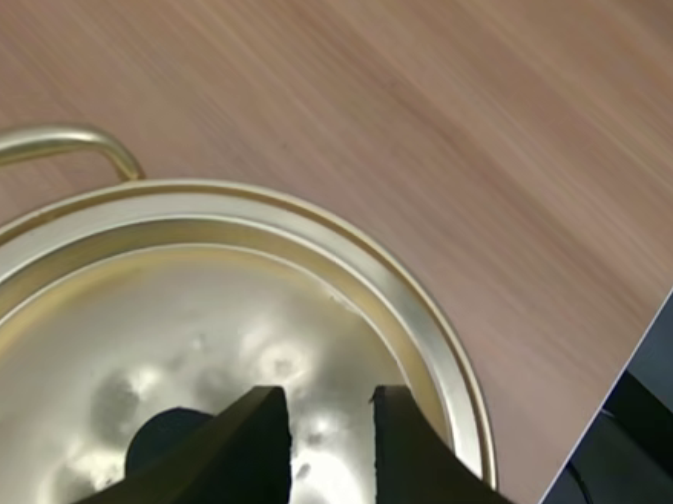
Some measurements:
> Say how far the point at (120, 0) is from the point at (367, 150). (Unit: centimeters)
14.8 cm.
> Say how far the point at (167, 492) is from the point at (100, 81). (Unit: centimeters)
25.8 cm.
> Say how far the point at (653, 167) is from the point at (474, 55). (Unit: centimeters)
13.7 cm.
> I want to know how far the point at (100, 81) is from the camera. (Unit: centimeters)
29.4 cm.
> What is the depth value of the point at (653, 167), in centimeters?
36.8 cm.
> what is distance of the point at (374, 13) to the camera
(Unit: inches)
14.3 in.
